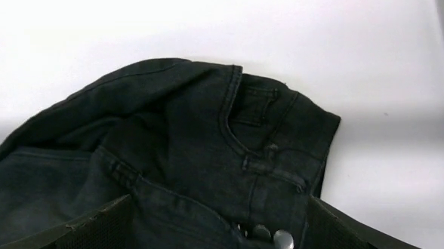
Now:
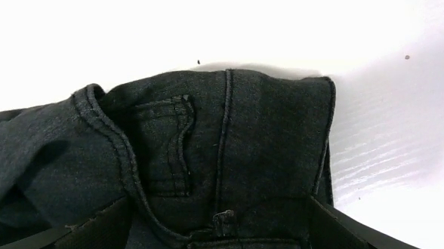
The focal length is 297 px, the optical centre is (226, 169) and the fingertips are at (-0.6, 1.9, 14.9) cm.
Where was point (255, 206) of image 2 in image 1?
[289, 150]
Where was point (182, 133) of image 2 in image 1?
[269, 100]
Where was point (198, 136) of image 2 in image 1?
[277, 104]
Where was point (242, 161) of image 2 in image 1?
[291, 126]
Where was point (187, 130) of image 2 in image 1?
[272, 100]
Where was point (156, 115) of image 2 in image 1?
[256, 95]
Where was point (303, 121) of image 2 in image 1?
[324, 124]
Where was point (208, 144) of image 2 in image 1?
[278, 110]
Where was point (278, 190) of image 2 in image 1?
[304, 149]
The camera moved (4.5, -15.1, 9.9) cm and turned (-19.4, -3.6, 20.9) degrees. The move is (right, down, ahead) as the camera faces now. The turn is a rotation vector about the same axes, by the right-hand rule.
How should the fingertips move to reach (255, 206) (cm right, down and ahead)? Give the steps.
Match in image 1: (289, 150)
Lens distortion: small
With the camera's turn undone = (289, 150) rotated by (19.4, 3.6, -20.9) degrees = (284, 15)
Shift in y = 15 − 206 = -191 px
Pixels from centre = 15 − 169 = -154 px
Depth = (focal length × move down − pixels from centre × move ahead) ÷ shift = (297 × (-15.1) − (-154) × 9.9) ÷ (-191) = (-4484.7 − (-1524.6)) ÷ (-191) = -2960.1 ÷ (-191) = 15.5 cm
Right of the camera = (x − centre x) × depth ÷ focal length = (255 − 226) × 15.5 ÷ 297 = 1.5 cm
Down from the camera = (y − centre y) × depth ÷ focal length = (206 − 169) × 15.5 ÷ 297 = 1.9 cm
From the fingertips = (right, down, depth) − fingertips = (1.5, 1.9, 15.5) − (-0.6, 1.9, 14.9) = (2.1, 0.0, 0.6) cm
Between the fingers? maybe
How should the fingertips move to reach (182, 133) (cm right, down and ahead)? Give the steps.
Match in image 1: (269, 100)
Lens distortion: small
With the camera's turn undone = (269, 100) rotated by (19.4, 3.6, -20.9) degrees = (244, -36)
Shift in y = -36 − 133 = -169 px
Pixels from centre = -36 − 169 = -205 px
Depth = (focal length × move down − pixels from centre × move ahead) ÷ shift = (297 × (-15.1) − (-205) × 9.9) ÷ (-169) = (-4484.7 − (-2029.5)) ÷ (-169) = -2455.2 ÷ (-169) = 14.5 cm
Right of the camera = (x − centre x) × depth ÷ focal length = (182 − 226) × 14.5 ÷ 297 = -2.1 cm
Down from the camera = (y − centre y) × depth ÷ focal length = (133 − 169) × 14.5 ÷ 297 = -1.8 cm
From the fingertips = (right, down, depth) − fingertips = (-2.1, -1.8, 14.5) − (-0.6, 1.9, 14.9) = (-1.5, -3.7, -0.4) cm
Between the fingers? no
